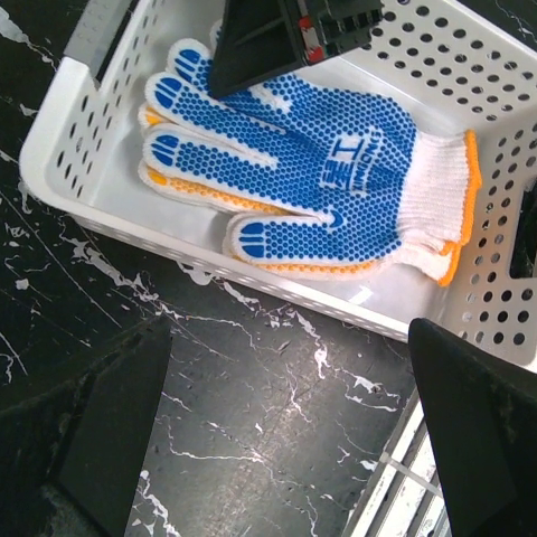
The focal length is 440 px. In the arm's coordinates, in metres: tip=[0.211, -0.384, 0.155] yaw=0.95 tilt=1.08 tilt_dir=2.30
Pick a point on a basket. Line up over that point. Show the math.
Basket: at (462, 75)
Going straight down, the gripper lands at: (208, 335)
Gap right in the picture ≈ 0.168 m
Gap up in the picture ≈ 0.189 m
Picture right, in the arm's axes = (cos(yaw), sin(yaw)) = (cos(0.95), sin(0.95)) = (0.582, 0.813)
Picture up, in the arm's axes = (-sin(yaw), cos(yaw)) = (-0.813, 0.582)
Move = gap right × picture right + gap up × picture up = 0.168 × (0.582, 0.813) + 0.189 × (-0.813, 0.582) = (-0.056, 0.247) m
Target = tip + move = (0.211, -0.384) + (-0.056, 0.247) = (0.155, -0.137) m
Length of the move = √((-0.056)² + 0.247²) = 0.253 m
Lined up to begin with (within 0.02 m)? 0.253 ≥ 0.02, so no
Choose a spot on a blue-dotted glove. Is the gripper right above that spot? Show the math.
Blue-dotted glove: at (380, 190)
Going straight down, the gripper lands at: (208, 335)
Gap right in the picture ≈ 0.104 m
Gap up in the picture ≈ 0.097 m
Picture right, in the arm's axes = (cos(yaw), sin(yaw)) = (cos(0.95), sin(0.95)) = (0.582, 0.813)
Picture up, in the arm's axes = (-sin(yaw), cos(yaw)) = (-0.813, 0.582)
Move = gap right × picture right + gap up × picture up = 0.104 × (0.582, 0.813) + 0.097 × (-0.813, 0.582) = (-0.018, 0.141) m
Target = tip + move = (0.211, -0.384) + (-0.018, 0.141) = (0.193, -0.243) m
Length of the move = √((-0.018)² + 0.141²) = 0.142 m
Lined up (within 0.02 m)? 0.142 ≥ 0.02, so no
